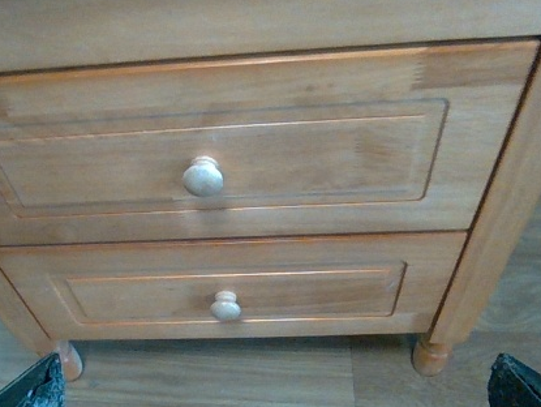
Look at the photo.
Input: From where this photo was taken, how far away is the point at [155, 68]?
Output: 28.7 cm
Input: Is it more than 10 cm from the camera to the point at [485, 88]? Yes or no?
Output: yes
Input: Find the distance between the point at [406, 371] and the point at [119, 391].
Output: 32.8 cm
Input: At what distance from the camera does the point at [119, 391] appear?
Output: 57.0 cm
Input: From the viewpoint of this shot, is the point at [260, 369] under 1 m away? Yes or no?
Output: yes
